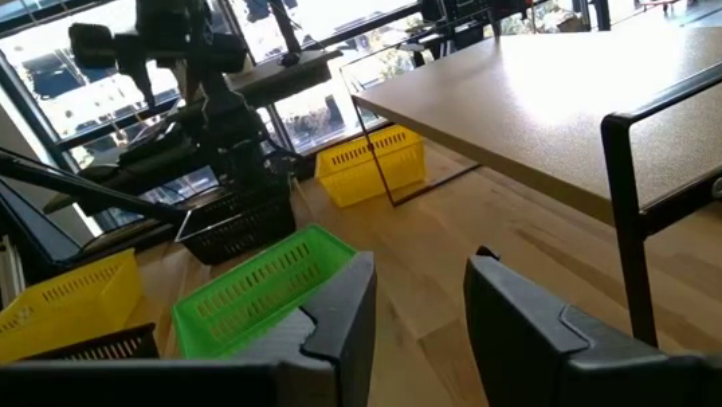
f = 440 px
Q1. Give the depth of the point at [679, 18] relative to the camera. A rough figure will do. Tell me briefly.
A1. 107 inches.

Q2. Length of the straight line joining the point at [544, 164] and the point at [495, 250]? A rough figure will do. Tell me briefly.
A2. 9 inches or so.

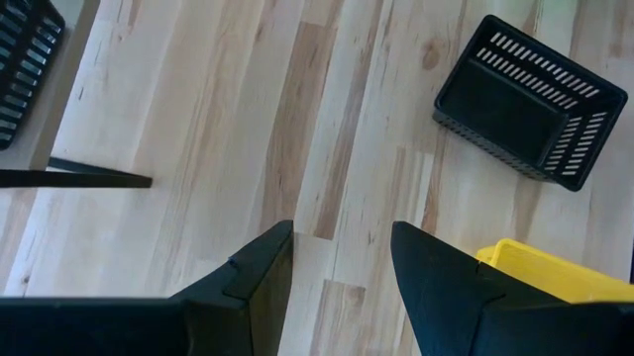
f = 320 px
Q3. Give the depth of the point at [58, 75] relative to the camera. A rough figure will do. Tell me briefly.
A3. 8 inches.

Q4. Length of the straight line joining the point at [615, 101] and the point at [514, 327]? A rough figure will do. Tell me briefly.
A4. 14 inches or so.

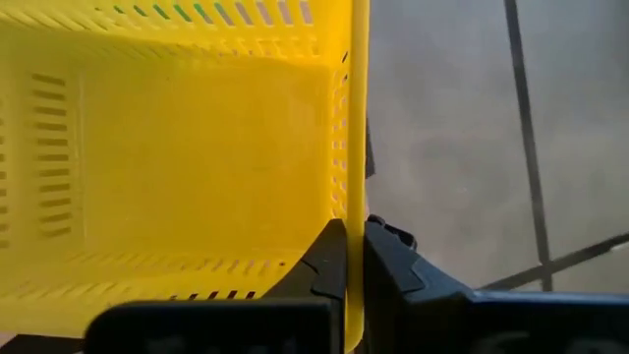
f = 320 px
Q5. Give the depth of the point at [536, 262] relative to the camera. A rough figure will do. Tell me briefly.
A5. 62 inches.

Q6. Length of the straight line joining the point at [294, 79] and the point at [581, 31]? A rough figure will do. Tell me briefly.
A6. 78 inches or so.

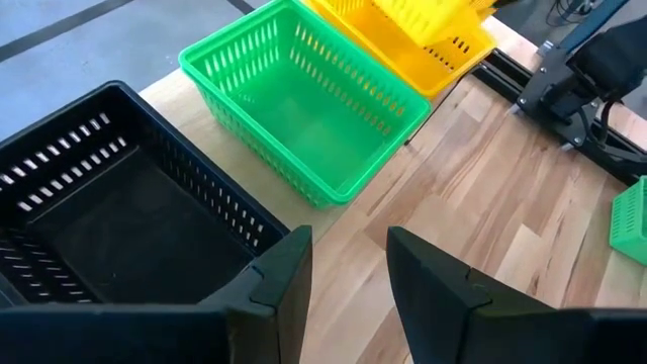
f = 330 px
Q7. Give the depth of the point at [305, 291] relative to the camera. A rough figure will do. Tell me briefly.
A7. 3 inches.

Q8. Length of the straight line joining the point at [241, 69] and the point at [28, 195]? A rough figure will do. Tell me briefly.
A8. 7 inches or so.

